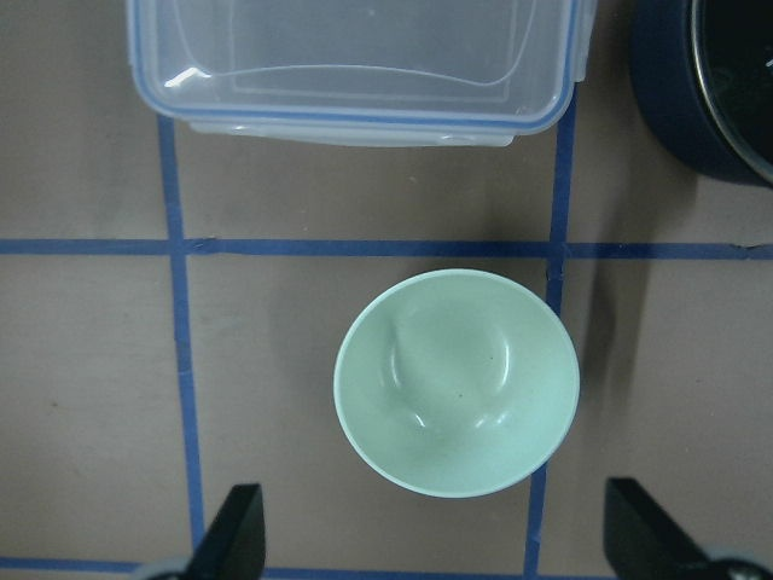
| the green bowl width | 133 mm |
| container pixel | (352, 61) |
